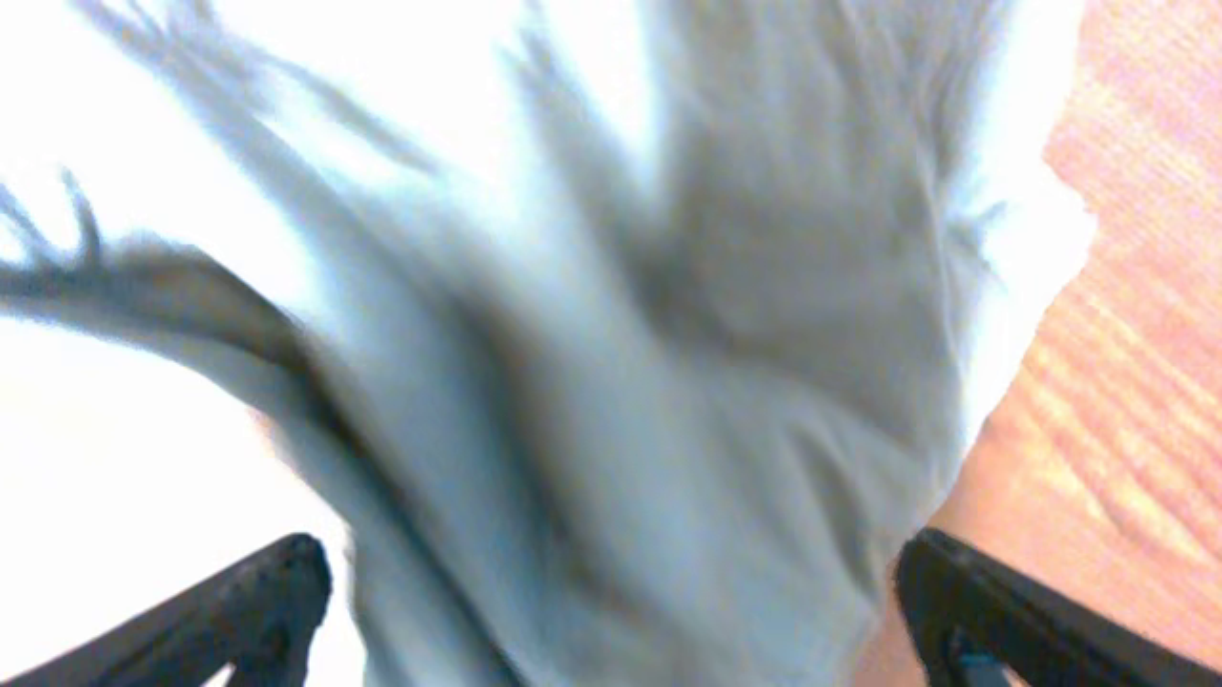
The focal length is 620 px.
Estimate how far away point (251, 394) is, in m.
0.22
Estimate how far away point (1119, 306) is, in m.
0.25
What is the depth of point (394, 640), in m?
0.23
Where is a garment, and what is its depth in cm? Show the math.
Pixel: (621, 258)
Edge pixels: (125, 342), (1028, 342)
Span in the image = 1028 - 125 = 903 px
Real span ≈ 34.2 cm
Distance = focal length · real span / span in the image = 620 · 34.2 / 903 = 23.5 cm
